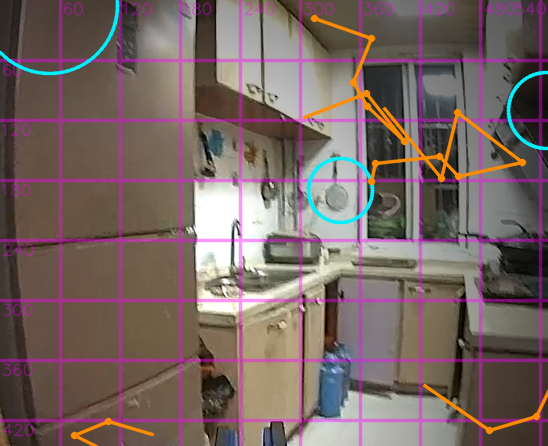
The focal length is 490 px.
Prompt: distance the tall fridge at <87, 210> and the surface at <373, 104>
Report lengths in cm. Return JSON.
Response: {"estimate_cm": 285}

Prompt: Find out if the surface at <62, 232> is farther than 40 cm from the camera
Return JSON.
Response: {"estimate": true}

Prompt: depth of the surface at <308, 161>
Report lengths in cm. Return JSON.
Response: {"estimate_cm": 350}

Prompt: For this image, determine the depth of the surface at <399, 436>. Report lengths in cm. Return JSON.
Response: {"estimate_cm": 233}

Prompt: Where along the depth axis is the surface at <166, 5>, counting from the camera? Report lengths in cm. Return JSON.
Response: {"estimate_cm": 116}

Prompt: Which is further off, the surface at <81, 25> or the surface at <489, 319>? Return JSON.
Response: {"estimate": "surface at <489, 319>"}

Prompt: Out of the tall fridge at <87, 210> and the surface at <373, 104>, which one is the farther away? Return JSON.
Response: {"estimate": "surface at <373, 104>"}

